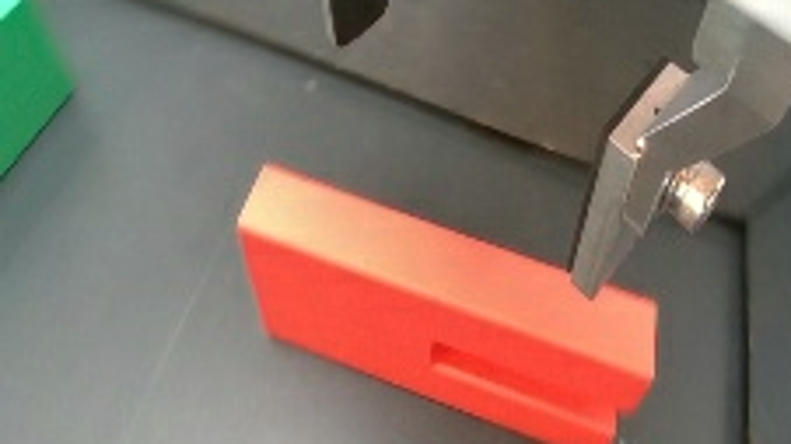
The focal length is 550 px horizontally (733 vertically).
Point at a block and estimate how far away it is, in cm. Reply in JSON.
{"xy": [477, 326], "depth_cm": 19.0}
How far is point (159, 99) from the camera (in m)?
0.304
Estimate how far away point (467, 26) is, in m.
0.296
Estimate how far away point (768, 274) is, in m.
0.260
